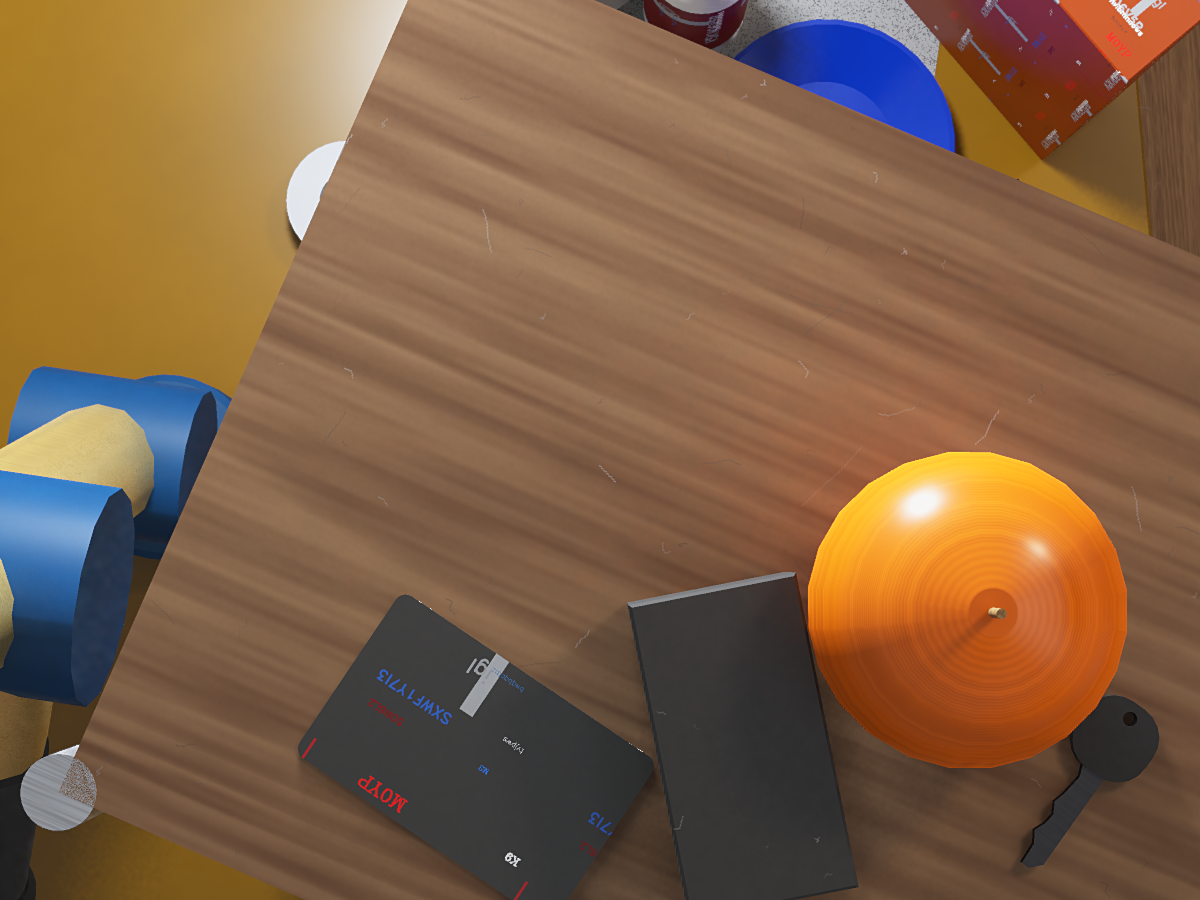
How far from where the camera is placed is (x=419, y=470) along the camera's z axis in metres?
0.577

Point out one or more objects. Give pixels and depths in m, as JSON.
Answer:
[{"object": "key", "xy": [1098, 762], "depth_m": 0.569}]

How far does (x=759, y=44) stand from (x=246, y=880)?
0.570m

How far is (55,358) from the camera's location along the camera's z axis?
3.976ft

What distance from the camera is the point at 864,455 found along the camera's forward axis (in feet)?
1.893

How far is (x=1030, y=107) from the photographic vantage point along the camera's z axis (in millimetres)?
1166

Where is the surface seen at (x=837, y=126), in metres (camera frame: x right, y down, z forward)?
(0.067, -0.091, 0.582)

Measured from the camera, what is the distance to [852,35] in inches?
47.31

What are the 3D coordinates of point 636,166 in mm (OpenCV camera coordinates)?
(10, -80, 582)

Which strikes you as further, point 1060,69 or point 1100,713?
point 1060,69

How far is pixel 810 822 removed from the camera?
1.763 feet

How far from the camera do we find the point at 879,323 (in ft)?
1.900

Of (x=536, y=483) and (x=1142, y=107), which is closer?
(x=536, y=483)

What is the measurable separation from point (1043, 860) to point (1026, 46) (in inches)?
25.03

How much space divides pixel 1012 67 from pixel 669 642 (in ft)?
2.270

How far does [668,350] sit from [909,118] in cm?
67.1

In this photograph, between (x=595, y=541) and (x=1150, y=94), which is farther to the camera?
(x=1150, y=94)

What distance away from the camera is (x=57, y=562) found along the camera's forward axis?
0.719 meters
